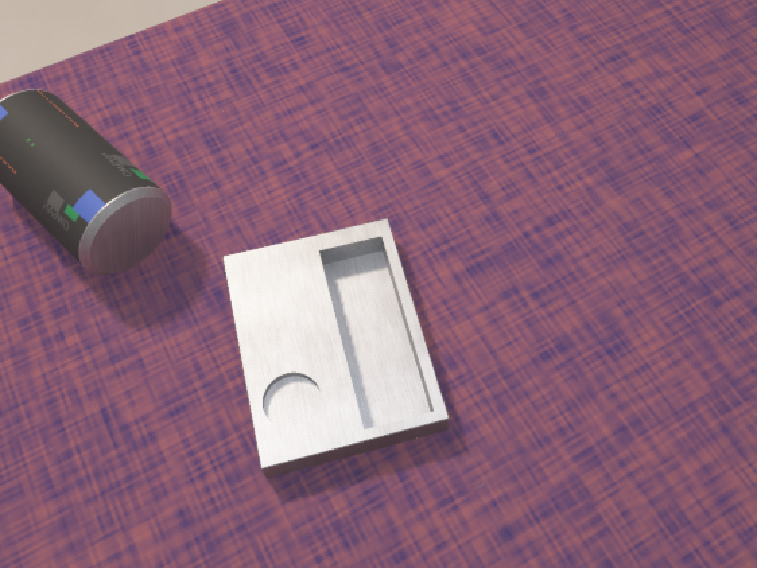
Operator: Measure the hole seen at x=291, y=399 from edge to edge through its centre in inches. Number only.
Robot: 1.3
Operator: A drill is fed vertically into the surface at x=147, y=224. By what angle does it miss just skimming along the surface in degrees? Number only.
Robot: 0
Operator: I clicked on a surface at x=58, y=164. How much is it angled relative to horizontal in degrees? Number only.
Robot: 8
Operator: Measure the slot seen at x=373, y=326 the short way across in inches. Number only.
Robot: 1.6
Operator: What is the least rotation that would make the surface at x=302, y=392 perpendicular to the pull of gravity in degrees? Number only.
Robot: 0
